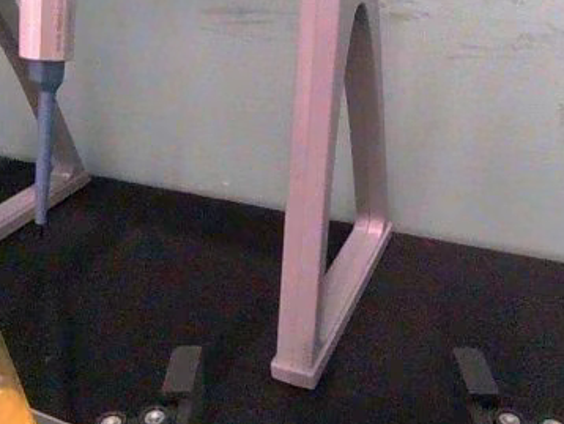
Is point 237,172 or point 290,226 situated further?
point 237,172

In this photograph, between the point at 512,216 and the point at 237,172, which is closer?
the point at 512,216

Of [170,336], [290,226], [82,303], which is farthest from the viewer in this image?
[82,303]

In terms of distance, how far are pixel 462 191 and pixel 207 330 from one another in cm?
20.5

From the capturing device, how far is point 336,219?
0.501 metres

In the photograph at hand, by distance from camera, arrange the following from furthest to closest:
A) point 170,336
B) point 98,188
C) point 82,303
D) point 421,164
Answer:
point 98,188, point 421,164, point 82,303, point 170,336

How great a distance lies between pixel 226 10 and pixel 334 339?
25.1 centimetres

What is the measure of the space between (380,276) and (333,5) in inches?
8.12

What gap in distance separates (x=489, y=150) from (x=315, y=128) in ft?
0.579

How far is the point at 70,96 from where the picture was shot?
549 mm

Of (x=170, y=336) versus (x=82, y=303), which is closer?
(x=170, y=336)

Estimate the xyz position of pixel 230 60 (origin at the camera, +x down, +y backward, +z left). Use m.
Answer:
(-0.116, -0.470, 0.039)

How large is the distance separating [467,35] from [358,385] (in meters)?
0.228

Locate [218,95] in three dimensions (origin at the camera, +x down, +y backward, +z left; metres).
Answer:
(-0.093, -0.489, 0.050)

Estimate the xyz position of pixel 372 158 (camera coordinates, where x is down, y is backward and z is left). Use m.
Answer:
(-0.036, -0.413, -0.061)

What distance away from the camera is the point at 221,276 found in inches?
17.12

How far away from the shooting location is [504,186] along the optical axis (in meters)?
0.431

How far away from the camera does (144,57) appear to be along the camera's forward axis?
49.9cm

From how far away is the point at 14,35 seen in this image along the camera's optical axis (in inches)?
18.03

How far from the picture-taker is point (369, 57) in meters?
0.351

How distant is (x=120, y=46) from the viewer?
0.503 metres

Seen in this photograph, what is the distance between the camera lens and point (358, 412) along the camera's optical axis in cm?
32.8

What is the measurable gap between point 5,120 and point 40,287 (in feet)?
0.788
